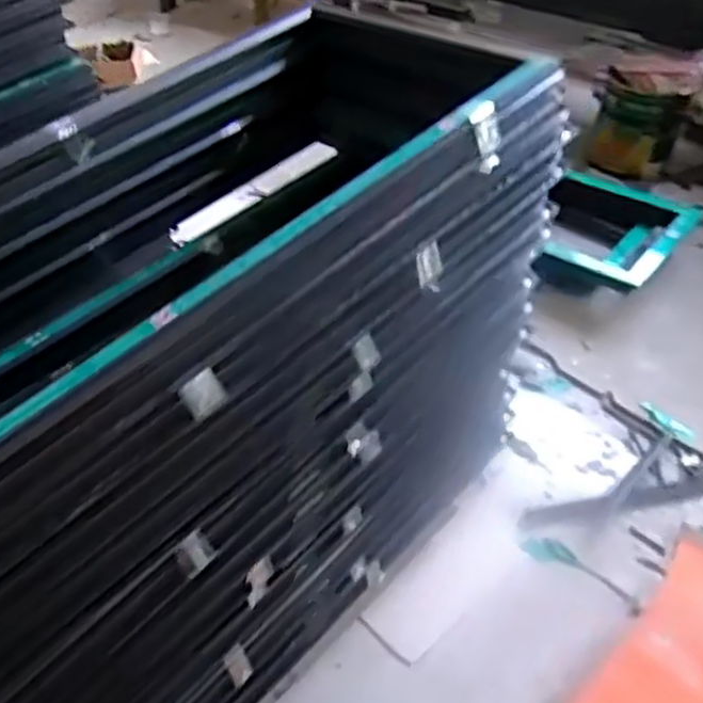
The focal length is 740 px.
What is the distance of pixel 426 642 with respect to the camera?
5.226ft

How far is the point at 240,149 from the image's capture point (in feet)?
4.764

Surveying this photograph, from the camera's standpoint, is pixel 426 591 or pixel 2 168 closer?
pixel 2 168

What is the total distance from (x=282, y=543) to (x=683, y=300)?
67.73 inches

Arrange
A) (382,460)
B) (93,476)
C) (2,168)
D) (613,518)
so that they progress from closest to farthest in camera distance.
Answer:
(93,476) → (2,168) → (382,460) → (613,518)

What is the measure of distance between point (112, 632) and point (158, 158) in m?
0.825

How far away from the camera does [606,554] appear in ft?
5.986

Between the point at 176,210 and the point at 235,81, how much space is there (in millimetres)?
262

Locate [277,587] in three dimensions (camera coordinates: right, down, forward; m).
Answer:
(-0.137, 0.425, 1.329)

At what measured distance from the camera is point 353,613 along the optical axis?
1599mm

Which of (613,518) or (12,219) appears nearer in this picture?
(12,219)

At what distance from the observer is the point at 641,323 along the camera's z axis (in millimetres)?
2446

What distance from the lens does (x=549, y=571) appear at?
5.795ft

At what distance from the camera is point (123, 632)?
96.2 cm

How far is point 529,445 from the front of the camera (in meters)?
2.013

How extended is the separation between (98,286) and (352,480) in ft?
1.921

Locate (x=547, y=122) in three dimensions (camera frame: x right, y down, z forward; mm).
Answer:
(310, -379, 1335)

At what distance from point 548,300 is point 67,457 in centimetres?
194.4

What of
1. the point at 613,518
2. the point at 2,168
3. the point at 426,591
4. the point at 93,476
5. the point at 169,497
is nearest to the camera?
the point at 93,476

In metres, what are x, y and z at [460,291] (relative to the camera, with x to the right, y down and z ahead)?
(0.172, -0.100, 1.318)

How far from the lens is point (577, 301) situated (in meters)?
2.458

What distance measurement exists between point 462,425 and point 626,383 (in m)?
0.877

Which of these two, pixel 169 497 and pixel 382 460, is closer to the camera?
pixel 169 497
